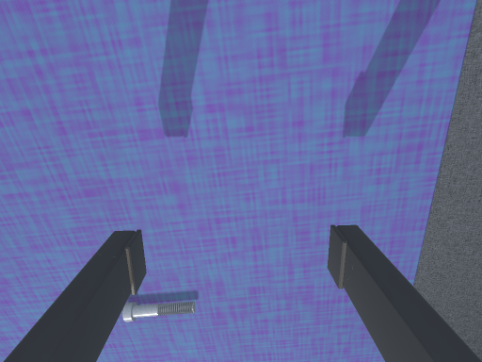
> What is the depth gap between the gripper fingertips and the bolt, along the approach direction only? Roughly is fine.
58 mm
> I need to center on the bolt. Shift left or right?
Left
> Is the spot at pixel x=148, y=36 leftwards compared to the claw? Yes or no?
Yes
